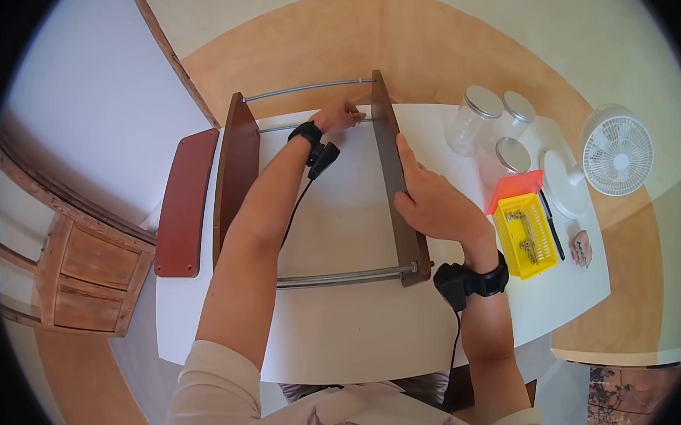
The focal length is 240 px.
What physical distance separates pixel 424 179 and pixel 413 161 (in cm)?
3.5

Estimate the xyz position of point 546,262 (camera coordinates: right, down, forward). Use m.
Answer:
(0.427, 0.101, 0.343)

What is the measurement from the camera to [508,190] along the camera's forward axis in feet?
1.211

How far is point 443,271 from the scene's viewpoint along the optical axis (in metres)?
0.253

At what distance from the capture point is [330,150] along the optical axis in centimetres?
41.2

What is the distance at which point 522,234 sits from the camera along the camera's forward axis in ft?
1.296

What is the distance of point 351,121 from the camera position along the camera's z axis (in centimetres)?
44.3

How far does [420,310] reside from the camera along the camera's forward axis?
406mm

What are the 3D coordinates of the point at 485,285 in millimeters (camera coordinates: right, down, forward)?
(166, 84, 227)

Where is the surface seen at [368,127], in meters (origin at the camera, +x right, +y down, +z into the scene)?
(0.065, -0.200, 0.527)

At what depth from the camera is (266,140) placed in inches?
21.63

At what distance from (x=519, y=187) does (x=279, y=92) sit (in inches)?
20.20

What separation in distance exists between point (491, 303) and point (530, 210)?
0.291 m

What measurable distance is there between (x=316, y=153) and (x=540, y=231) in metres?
0.481

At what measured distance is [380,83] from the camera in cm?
37.8

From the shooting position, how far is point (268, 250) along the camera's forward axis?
0.275 meters
